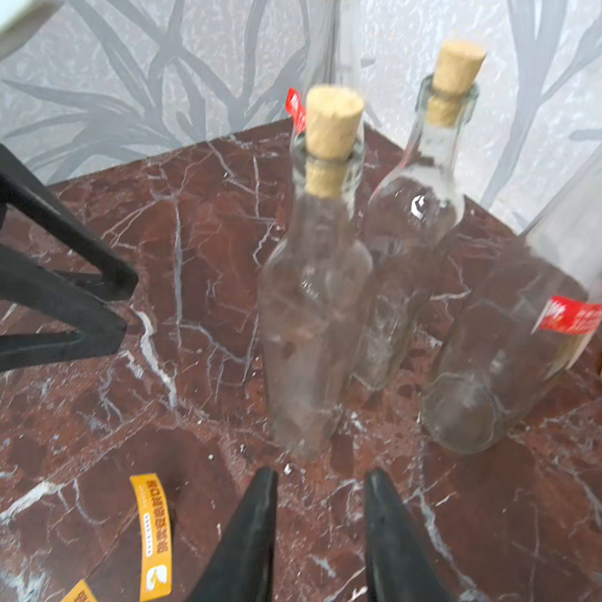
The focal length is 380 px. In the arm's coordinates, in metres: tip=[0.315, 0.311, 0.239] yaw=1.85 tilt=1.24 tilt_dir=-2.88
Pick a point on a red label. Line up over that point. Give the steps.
Red label: at (569, 316)
Where the gripper would land: below the image
Gap right in the image ≈ 0.134 m
Gap up in the image ≈ 0.095 m
Image right, in the arm's axes = (cos(yaw), sin(yaw)) = (cos(1.85), sin(1.85)) = (-0.276, 0.961)
Image up, in the arm's axes = (-sin(yaw), cos(yaw)) = (-0.961, -0.276)
Move = gap right * image right + gap up * image up = 0.134 * (-0.276, 0.961) + 0.095 * (-0.961, -0.276) = (-0.128, 0.103) m
Target = tip + move = (0.315, 0.311) + (-0.128, 0.103) = (0.187, 0.414) m
Distance to move = sqrt((-0.128)^2 + 0.103^2) = 0.164 m
Lined up before moving (within 0.02 m)? 0.164 >= 0.02, so no
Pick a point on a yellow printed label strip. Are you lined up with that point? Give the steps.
Yellow printed label strip: at (159, 577)
Where the gripper would land: below the image
Gap right in the image ≈ -0.102 m
Gap up in the image ≈ 0.011 m
Image right, in the arm's axes = (cos(yaw), sin(yaw)) = (cos(1.85), sin(1.85)) = (-0.276, 0.961)
Image up, in the arm's axes = (-sin(yaw), cos(yaw)) = (-0.961, -0.276)
Move = gap right * image right + gap up * image up = -0.102 * (-0.276, 0.961) + 0.011 * (-0.961, -0.276) = (0.018, -0.101) m
Target = tip + move = (0.315, 0.311) + (0.018, -0.101) = (0.333, 0.210) m
Distance to move = sqrt(0.018^2 + (-0.101)^2) = 0.103 m
Lined up (within 0.02 m)? 0.103 >= 0.02, so no
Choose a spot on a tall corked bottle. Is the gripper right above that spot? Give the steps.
Tall corked bottle: at (415, 210)
Where the gripper would land: below the image
Gap right in the image ≈ 0.059 m
Gap up in the image ≈ 0.156 m
Image right, in the arm's axes = (cos(yaw), sin(yaw)) = (cos(1.85), sin(1.85)) = (-0.276, 0.961)
Image up, in the arm's axes = (-sin(yaw), cos(yaw)) = (-0.961, -0.276)
Move = gap right * image right + gap up * image up = 0.059 * (-0.276, 0.961) + 0.156 * (-0.961, -0.276) = (-0.166, 0.014) m
Target = tip + move = (0.315, 0.311) + (-0.166, 0.014) = (0.149, 0.325) m
Distance to move = sqrt((-0.166)^2 + 0.014^2) = 0.167 m
Lined up (within 0.02 m)? 0.167 >= 0.02, so no
